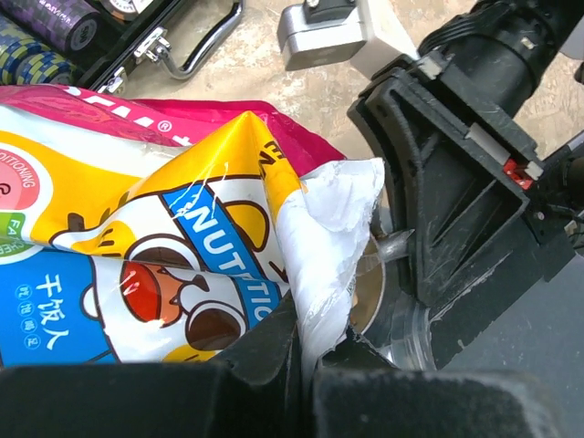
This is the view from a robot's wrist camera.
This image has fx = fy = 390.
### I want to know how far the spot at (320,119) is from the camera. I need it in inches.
Roughly 15.0 in from the viewpoint.

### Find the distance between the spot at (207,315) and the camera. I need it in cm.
It's roughly 14.2 cm from the lens.

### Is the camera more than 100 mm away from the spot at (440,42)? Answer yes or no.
yes

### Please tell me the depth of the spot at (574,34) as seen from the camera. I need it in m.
0.217 m.

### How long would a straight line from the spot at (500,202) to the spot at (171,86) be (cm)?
About 27.7 cm.

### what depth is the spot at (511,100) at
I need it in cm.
19.8 cm, roughly.

